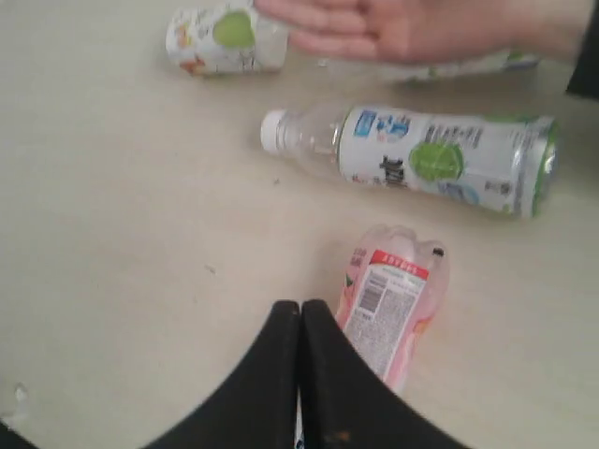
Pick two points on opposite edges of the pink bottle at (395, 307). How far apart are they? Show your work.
Actual size ≈ 5.9 cm
Edges: (345, 284), (429, 322)
Size in pixels = √((429 - 345)² + (322 - 284)²) = 92 px
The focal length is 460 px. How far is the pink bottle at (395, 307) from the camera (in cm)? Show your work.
Distance from the camera = focal length · actual size / size in pixels = 460 · 5.9 / 92 = 29.5 cm
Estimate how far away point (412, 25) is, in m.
0.274
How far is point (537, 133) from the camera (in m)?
0.277
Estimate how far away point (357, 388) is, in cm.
7.7
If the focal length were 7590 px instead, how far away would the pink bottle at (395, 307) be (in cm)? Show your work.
Distance from the camera = focal length · actual size / size in pixels = 7590 · 5.9 / 92 = 486.8 cm
